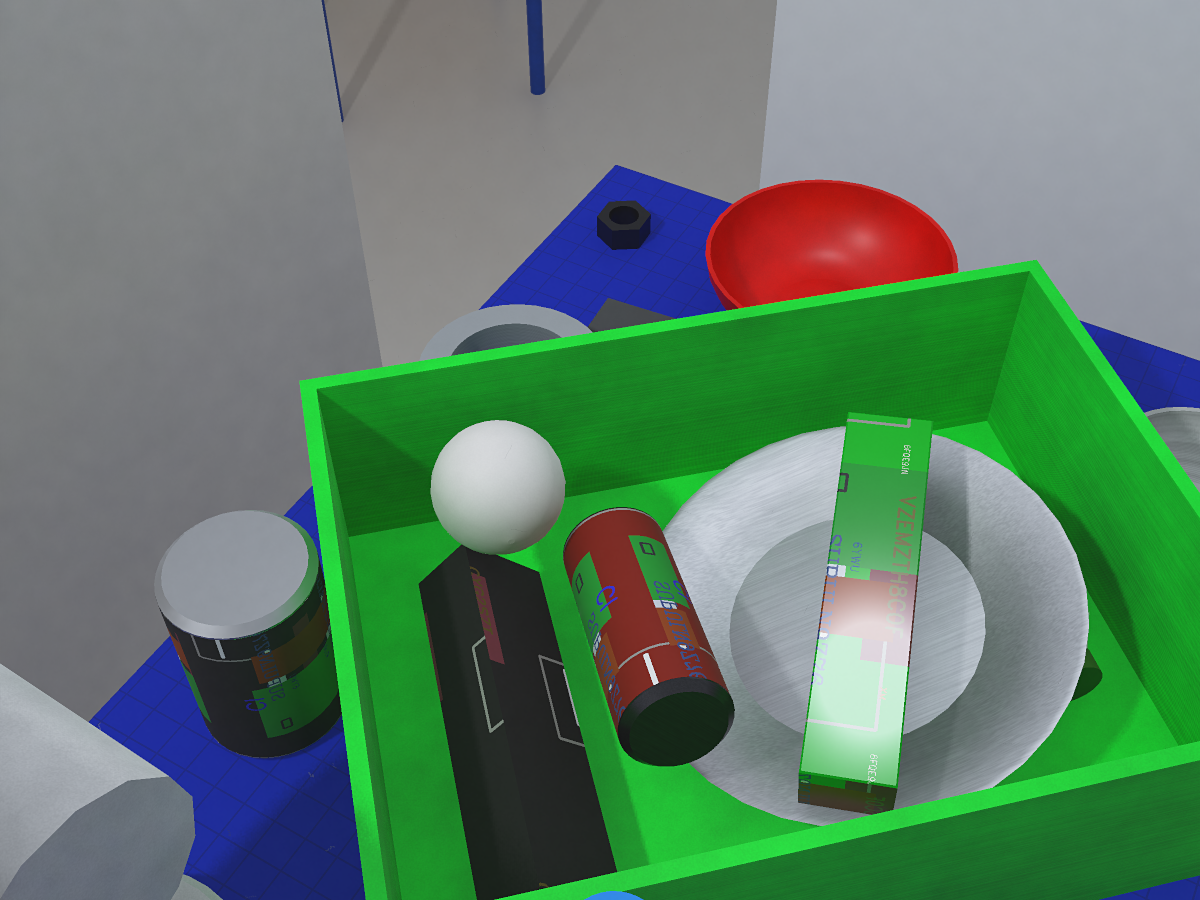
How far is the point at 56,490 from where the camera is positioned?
1.026 m

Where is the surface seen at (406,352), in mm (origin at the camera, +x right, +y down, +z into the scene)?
(-297, -150, 2147)

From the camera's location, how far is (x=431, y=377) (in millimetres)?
710

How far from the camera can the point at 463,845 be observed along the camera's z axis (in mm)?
657

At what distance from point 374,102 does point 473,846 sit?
2189 mm

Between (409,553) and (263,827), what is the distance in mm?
173

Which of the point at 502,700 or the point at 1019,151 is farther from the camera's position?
the point at 1019,151

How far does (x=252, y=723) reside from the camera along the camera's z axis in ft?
2.176

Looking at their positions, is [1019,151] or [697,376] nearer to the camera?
[697,376]

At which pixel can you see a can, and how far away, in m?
[252,631], 0.614 m

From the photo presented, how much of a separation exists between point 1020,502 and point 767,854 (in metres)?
0.262

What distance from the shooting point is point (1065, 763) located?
68.4 cm

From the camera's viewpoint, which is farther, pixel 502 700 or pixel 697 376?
pixel 697 376

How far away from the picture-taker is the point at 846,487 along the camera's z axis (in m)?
0.677

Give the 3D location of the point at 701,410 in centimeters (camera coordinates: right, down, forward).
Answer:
(5.6, -2.2, 77.6)

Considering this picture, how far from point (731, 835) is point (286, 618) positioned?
0.231 metres

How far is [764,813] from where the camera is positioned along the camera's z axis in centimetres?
66.7

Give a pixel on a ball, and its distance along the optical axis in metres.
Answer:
[497, 487], 0.661 metres

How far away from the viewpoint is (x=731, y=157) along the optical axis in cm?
248.5
